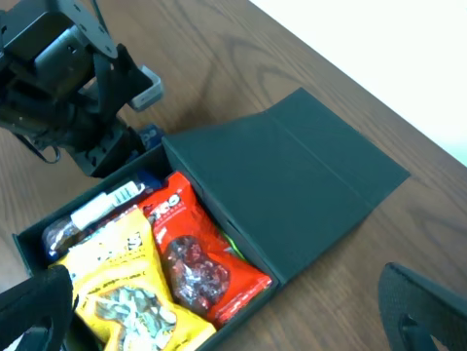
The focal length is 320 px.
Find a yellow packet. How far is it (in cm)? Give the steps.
Position in the image: (128, 311)
Endpoints: (88, 325), (163, 278)
Size in pixels = √((163 − 88)² + (325 − 278)²) = 89 px
True size ≈ 8.1 cm
Distance from the camera = focal length × true size ÷ size in pixels = 320 × 8.1 ÷ 89 = 29.1 cm
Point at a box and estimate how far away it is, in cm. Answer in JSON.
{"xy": [291, 176], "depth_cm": 38.7}
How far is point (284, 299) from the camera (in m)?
0.35
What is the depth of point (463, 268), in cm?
35.2
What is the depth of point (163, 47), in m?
0.55
